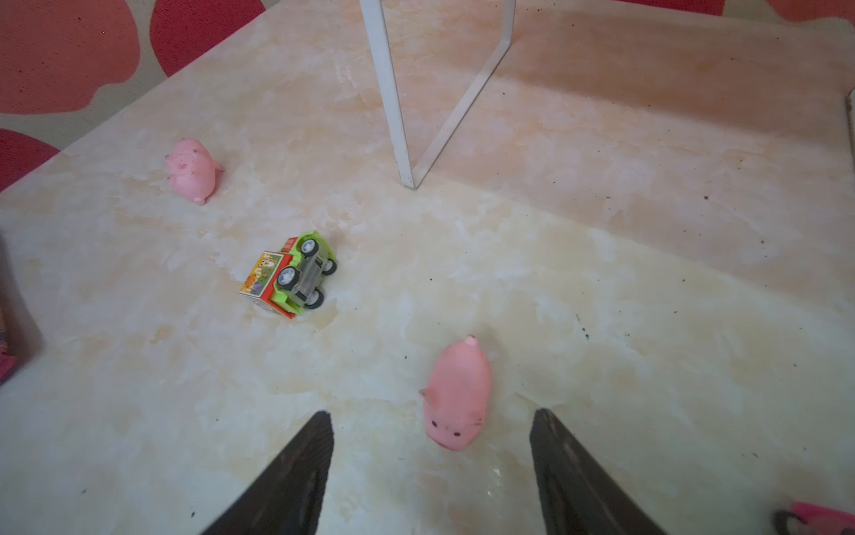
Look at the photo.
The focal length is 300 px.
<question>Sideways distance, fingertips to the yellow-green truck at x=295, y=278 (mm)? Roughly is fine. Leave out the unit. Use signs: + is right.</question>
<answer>-80</answer>
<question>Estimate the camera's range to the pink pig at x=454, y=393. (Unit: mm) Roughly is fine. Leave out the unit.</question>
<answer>147</answer>
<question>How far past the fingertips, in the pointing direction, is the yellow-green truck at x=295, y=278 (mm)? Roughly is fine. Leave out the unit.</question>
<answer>89</answer>
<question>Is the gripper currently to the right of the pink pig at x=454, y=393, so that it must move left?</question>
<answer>No.</answer>
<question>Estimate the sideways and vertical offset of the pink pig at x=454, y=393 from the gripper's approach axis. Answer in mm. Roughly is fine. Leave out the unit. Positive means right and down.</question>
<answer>[12, 33]</answer>
